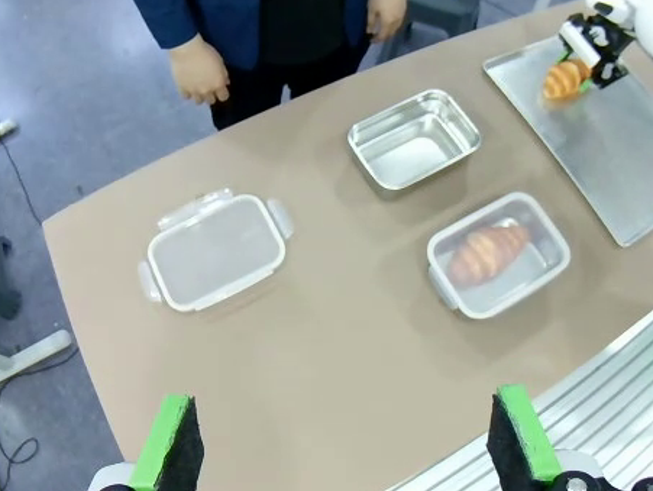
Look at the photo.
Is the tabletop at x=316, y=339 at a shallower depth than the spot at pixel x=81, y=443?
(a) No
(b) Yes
(b)
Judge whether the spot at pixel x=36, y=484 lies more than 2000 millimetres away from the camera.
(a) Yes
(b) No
(b)
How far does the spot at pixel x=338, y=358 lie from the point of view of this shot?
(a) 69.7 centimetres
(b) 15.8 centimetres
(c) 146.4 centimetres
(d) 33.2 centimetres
(a)
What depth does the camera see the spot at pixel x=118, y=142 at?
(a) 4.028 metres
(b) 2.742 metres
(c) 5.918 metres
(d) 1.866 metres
(d)
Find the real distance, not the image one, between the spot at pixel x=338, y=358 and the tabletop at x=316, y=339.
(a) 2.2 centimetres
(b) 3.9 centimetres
(b)
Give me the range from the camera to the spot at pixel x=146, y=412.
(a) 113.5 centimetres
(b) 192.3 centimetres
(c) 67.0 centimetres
(c)
